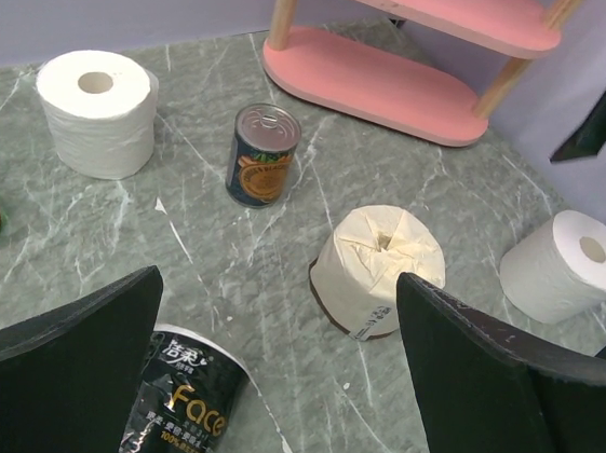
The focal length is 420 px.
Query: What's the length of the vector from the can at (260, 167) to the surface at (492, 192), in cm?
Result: roughly 39.7 cm
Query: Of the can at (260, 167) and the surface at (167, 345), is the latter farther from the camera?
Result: no
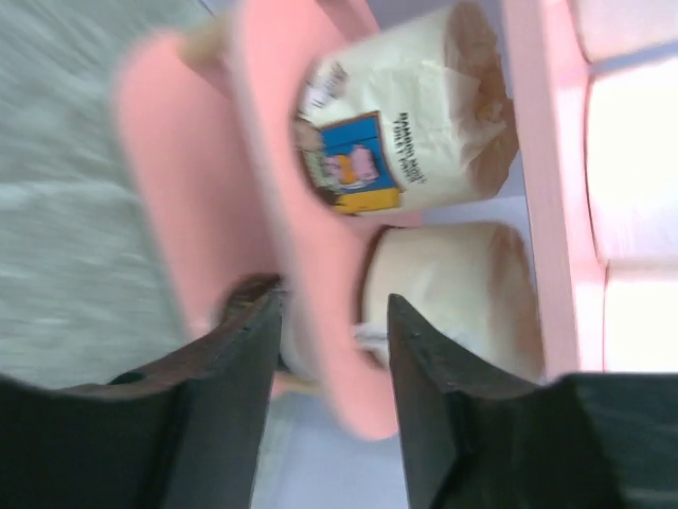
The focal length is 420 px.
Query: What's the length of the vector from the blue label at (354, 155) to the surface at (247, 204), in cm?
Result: roughly 22.8 cm
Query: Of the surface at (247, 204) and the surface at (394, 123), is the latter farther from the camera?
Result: no
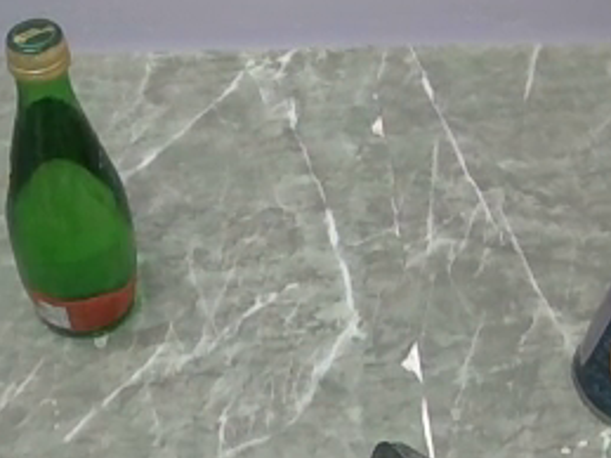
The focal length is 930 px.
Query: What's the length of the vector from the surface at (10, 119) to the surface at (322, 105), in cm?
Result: roughly 22.0 cm
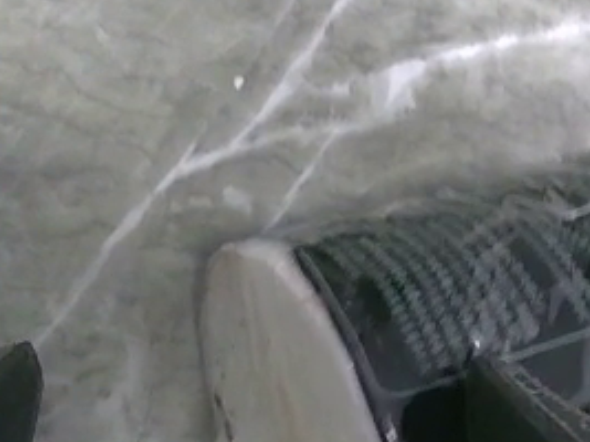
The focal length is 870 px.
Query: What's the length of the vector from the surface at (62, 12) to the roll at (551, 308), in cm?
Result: roughly 12.3 cm
